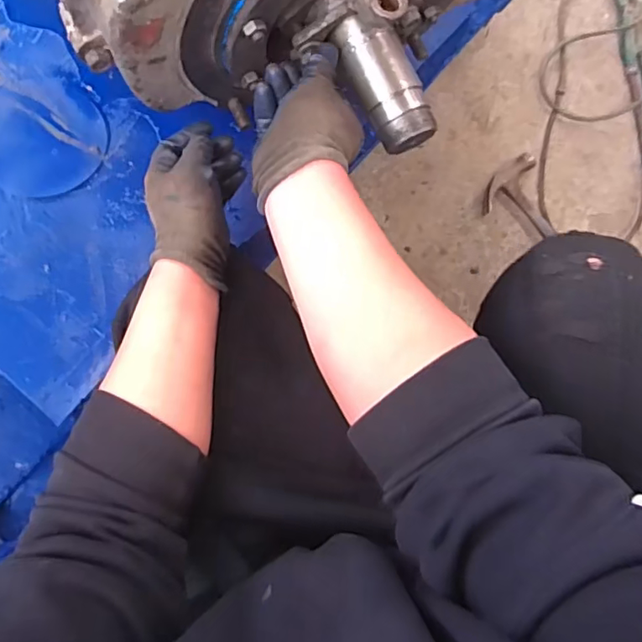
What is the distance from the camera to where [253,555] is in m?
0.485

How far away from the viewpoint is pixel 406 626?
304 mm

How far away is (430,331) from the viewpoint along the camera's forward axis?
0.385m

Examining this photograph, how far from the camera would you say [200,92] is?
0.546 m

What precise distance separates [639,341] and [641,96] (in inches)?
31.65

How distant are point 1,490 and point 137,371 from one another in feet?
1.076

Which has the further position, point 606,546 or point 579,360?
point 579,360

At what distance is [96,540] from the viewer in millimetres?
385

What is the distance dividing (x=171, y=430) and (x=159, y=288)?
0.121m

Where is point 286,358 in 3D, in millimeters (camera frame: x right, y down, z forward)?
(-35, 34, 539)

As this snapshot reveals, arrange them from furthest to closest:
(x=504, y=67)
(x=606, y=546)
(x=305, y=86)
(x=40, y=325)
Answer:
(x=504, y=67) → (x=40, y=325) → (x=305, y=86) → (x=606, y=546)

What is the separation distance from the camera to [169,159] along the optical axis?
1.684 ft

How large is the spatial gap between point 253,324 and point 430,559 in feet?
0.892

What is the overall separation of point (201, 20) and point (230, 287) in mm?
237

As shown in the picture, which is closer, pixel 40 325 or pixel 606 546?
pixel 606 546

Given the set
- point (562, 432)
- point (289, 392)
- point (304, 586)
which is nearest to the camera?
point (562, 432)

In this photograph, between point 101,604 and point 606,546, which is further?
point 101,604

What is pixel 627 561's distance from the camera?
0.273m

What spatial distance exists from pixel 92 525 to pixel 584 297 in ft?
1.379

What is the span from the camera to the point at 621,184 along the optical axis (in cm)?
104.3

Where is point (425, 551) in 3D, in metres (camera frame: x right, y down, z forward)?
(0.055, 0.124, 0.326)

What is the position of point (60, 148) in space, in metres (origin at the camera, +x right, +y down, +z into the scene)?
(-0.340, -0.224, 0.673)

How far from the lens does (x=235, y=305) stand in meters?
0.521
